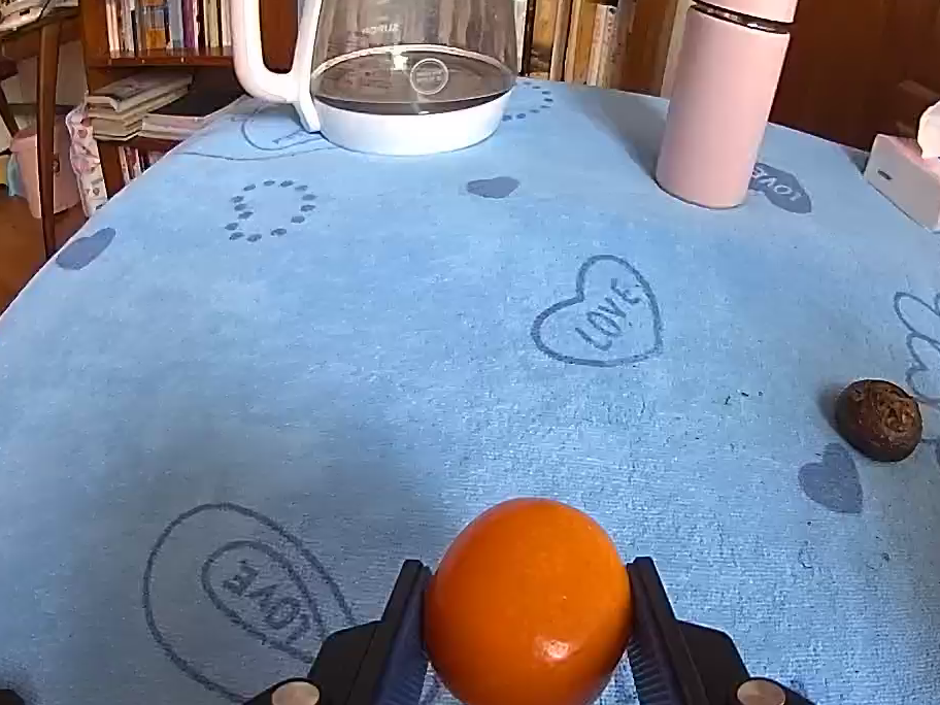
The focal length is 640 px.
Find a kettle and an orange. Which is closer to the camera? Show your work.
Kettle: pixel (405, 53), depth ≈ 34.7 cm
Orange: pixel (531, 592), depth ≈ 9.9 cm
Compare the depths: 9.9 < 34.7
Answer: orange
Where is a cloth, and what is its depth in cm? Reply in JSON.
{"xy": [296, 355], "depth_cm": 24.3}
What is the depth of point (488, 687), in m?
0.096
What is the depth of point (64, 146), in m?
1.576
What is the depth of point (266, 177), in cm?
33.6
